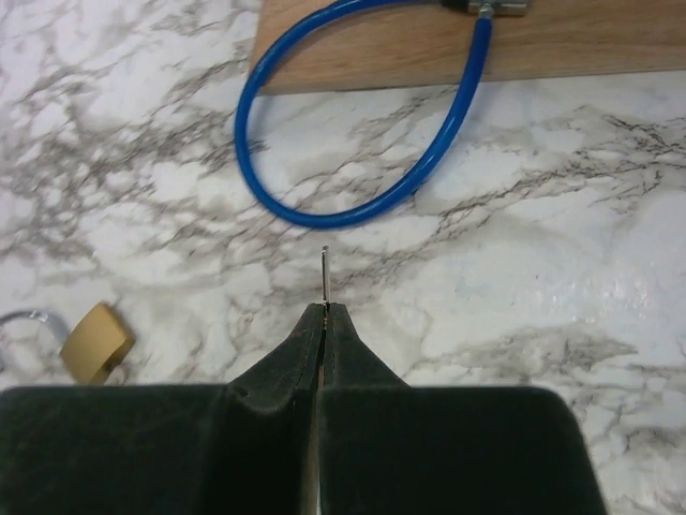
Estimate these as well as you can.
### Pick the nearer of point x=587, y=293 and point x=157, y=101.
Point x=587, y=293

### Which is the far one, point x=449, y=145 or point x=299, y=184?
Point x=299, y=184

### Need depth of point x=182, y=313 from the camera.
Approx. 0.361 m

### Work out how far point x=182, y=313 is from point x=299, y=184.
Approx. 0.150 m

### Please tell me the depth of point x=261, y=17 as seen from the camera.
Approx. 0.384 m

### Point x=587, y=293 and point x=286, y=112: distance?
Approx. 0.275 m

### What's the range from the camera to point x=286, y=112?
Approx. 0.368 m

